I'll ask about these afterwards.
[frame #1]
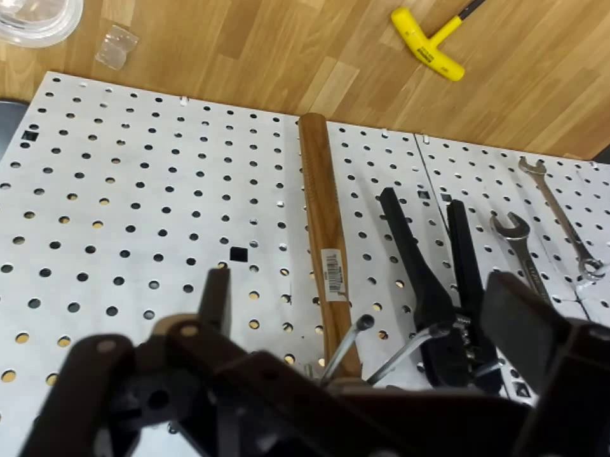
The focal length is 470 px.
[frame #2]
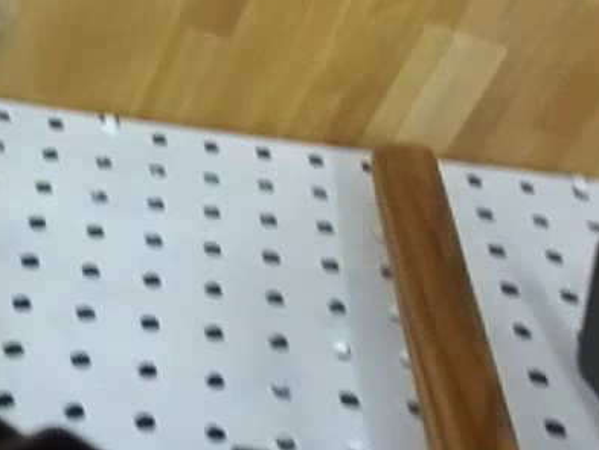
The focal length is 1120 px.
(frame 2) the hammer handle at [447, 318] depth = 43.4 centimetres
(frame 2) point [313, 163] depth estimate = 56.3 centimetres
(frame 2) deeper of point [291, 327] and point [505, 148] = point [505, 148]
